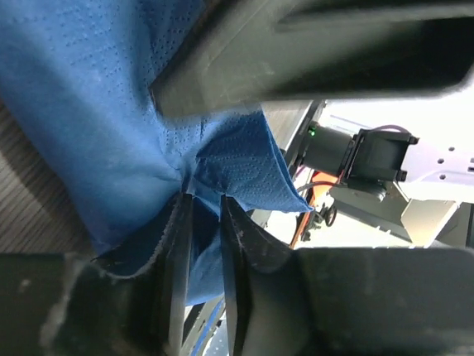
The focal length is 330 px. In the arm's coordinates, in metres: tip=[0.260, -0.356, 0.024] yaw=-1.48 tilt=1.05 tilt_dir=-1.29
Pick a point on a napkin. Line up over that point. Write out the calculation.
Napkin: pixel (110, 108)
Where the gripper would land: (202, 198)
Error right in the image ≈ -0.041 m
Error up in the image ≈ 0.070 m
Image right, in the arm's axes = (cos(yaw), sin(yaw)) = (cos(-1.48), sin(-1.48)) = (0.091, -0.996)
Image up, in the arm's axes = (-sin(yaw), cos(yaw)) = (0.996, 0.091)
Move = error right * image right + error up * image up = -0.041 * (0.091, -0.996) + 0.070 * (0.996, 0.091) = (0.066, 0.047) m
Target = tip + move = (0.260, -0.356) + (0.066, 0.047) = (0.326, -0.309) m
Distance to move = sqrt(0.066^2 + 0.047^2) = 0.081 m
Already lined up (within 0.02 m)? 0.081 >= 0.02, so no
